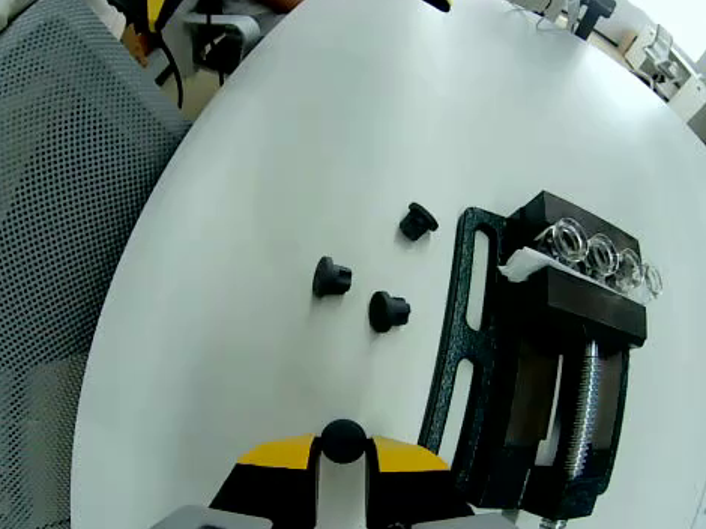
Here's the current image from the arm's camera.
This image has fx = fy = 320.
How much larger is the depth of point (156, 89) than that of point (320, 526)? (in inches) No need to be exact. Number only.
2
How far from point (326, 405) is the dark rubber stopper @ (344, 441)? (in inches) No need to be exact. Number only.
1
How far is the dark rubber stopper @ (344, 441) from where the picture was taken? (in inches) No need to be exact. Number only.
4
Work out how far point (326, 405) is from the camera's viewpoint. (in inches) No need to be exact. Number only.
5
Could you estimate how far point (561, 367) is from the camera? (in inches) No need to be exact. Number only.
5
